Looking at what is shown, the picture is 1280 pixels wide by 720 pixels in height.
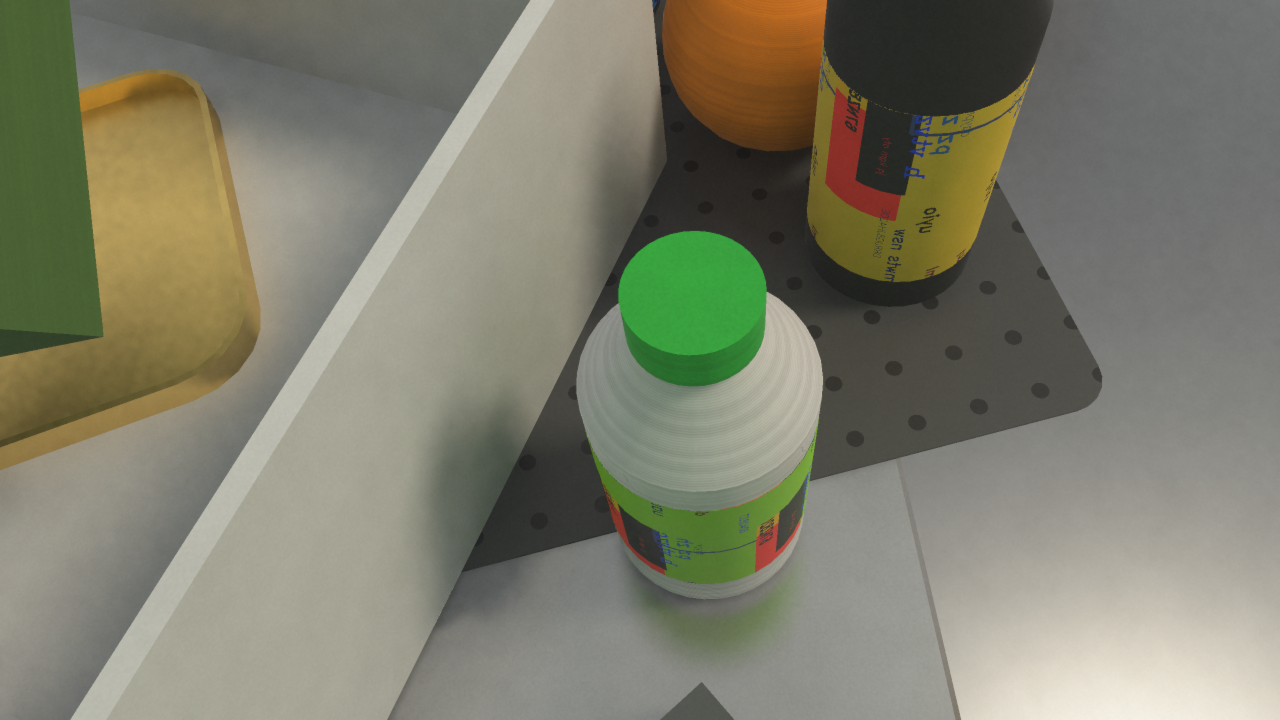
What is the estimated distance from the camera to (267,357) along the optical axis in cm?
34.3

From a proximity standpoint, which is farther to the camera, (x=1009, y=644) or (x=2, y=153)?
(x=1009, y=644)

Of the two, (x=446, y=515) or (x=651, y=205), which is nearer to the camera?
(x=446, y=515)

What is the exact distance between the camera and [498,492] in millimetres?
312

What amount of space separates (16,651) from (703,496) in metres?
0.221

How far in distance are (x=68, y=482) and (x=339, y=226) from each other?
12.4 centimetres

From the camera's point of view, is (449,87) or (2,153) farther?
(449,87)

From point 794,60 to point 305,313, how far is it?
18.6cm

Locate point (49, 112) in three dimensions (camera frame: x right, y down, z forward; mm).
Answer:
(-140, -59, 238)

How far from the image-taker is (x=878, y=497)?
304mm

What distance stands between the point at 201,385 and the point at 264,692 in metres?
0.148

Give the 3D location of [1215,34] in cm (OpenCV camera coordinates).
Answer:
(88.1, -49.8, 153.7)

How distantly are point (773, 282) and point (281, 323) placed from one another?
0.171 metres

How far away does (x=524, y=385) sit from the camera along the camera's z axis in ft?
1.003

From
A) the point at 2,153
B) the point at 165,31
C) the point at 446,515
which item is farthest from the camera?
the point at 165,31

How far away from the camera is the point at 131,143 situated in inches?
15.53

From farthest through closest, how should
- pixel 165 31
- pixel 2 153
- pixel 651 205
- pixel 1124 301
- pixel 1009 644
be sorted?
pixel 1124 301
pixel 1009 644
pixel 165 31
pixel 651 205
pixel 2 153

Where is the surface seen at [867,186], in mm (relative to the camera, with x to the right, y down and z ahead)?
(65, -50, 288)

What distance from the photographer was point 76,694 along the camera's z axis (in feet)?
0.955

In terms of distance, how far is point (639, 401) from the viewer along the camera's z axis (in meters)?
0.215

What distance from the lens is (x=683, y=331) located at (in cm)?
19.8

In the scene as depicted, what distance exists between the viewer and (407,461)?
0.247 meters

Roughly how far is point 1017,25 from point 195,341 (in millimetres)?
275
